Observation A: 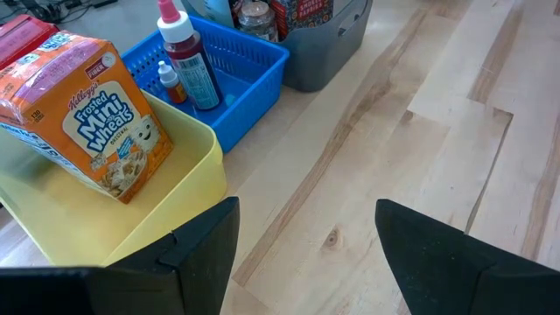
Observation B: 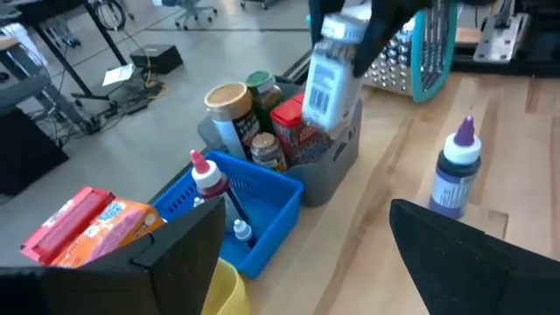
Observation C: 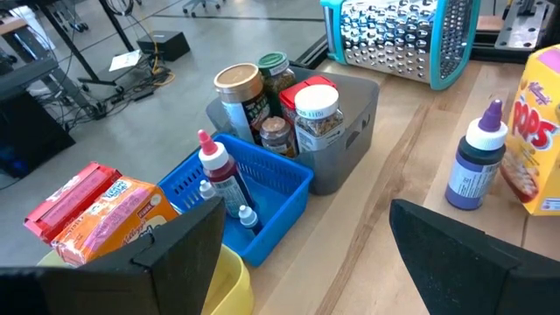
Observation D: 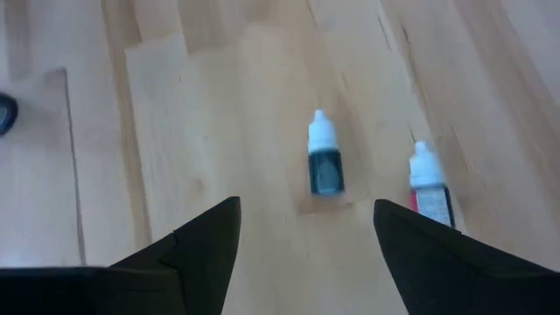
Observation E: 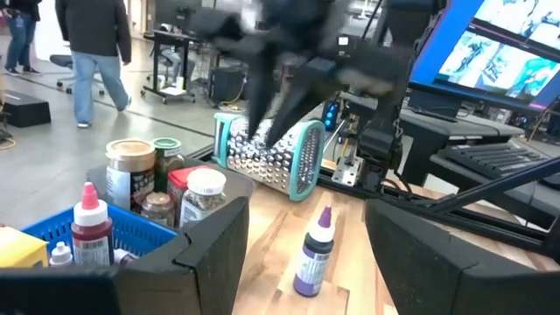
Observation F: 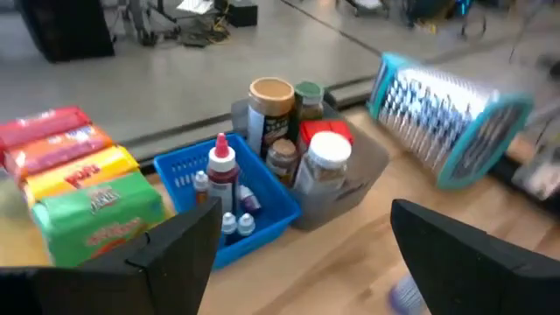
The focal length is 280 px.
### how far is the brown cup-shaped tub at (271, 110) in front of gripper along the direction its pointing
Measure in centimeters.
26.5

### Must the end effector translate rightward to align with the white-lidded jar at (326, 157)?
Yes.

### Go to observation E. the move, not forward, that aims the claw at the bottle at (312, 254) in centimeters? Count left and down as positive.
(-2.4, 15.8)

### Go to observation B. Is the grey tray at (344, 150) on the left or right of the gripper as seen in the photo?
right

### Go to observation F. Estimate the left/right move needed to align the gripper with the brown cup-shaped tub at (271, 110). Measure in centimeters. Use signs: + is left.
2.6

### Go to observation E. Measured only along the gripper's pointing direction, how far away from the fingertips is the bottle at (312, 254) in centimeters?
17.3

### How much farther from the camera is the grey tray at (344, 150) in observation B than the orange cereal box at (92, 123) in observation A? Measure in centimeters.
13.9

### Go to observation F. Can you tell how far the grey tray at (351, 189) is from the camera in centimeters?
33.4

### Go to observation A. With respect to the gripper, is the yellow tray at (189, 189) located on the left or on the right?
left

